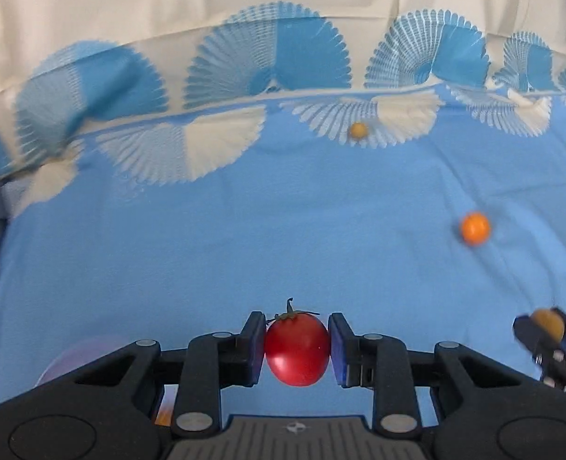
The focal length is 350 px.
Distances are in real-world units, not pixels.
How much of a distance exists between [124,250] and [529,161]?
58.4cm

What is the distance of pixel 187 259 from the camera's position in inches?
14.21

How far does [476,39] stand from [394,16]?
6.36 inches

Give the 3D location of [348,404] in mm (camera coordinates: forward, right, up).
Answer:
(267, 54, -149)

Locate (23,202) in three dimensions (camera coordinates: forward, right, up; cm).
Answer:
(41.2, -38.7, 4.3)

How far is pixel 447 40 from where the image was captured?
1.586 feet

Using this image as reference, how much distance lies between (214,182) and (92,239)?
16.7cm

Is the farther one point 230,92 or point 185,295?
point 230,92

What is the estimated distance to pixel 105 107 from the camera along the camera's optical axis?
43.8 cm

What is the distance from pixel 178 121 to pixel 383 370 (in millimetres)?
474

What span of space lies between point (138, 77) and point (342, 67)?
30.8 cm

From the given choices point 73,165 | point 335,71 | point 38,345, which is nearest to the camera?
point 38,345

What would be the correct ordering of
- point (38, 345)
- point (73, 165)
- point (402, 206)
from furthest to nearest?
point (73, 165) → point (402, 206) → point (38, 345)

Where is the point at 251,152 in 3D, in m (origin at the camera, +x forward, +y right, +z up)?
(0.452, -0.042, 0.103)

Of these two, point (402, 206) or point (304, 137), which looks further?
point (304, 137)

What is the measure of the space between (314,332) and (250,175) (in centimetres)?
32.0

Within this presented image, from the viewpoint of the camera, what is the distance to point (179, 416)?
62 millimetres

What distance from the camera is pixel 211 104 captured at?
1.603 feet

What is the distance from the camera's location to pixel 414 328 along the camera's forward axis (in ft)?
1.00

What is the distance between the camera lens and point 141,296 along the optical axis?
13.19 inches

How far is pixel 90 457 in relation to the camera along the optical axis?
4.5 cm

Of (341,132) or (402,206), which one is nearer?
(402,206)

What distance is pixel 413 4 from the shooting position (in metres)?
0.45
